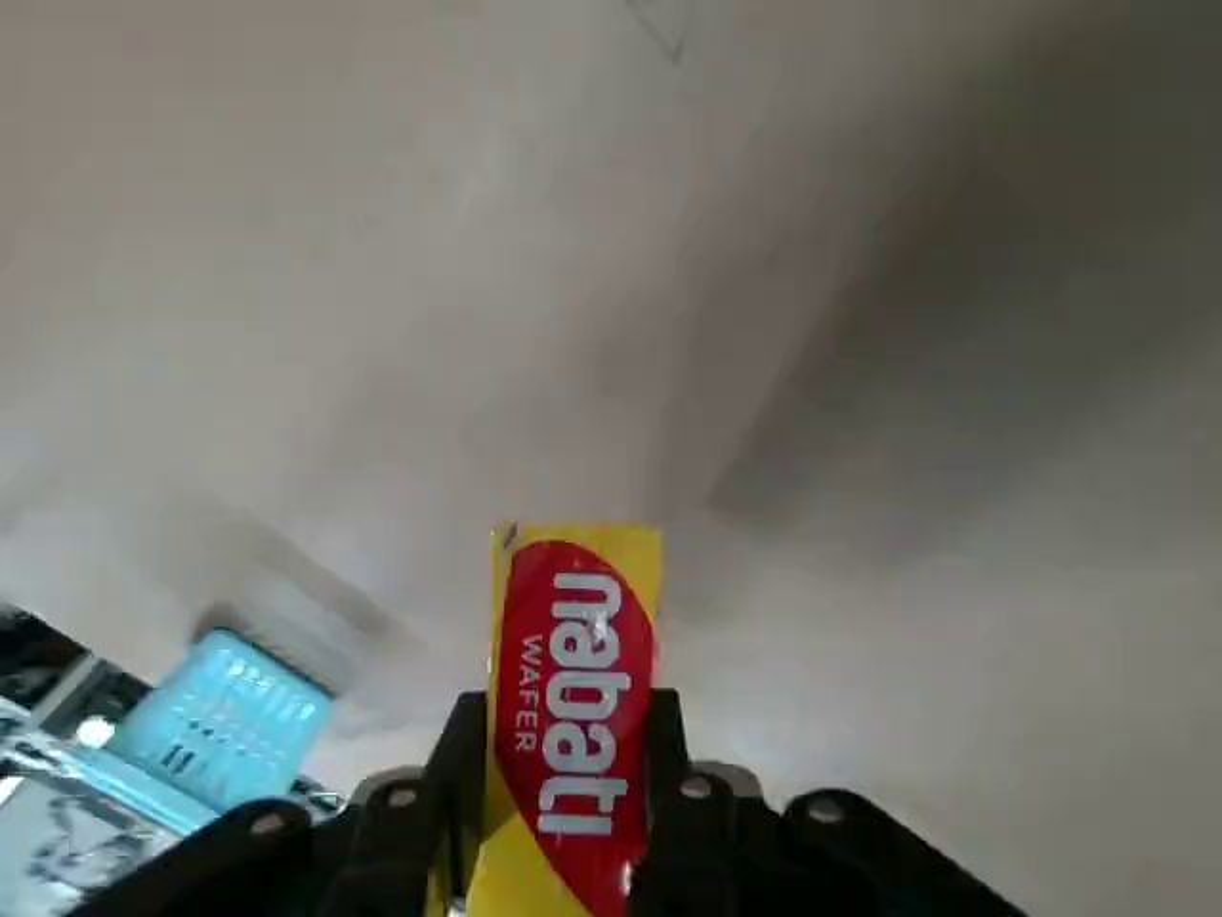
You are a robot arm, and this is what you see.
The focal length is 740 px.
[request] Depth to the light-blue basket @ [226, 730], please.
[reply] It's roughly 78.4 centimeters from the lens.
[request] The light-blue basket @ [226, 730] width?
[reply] 17.4 centimeters or so.
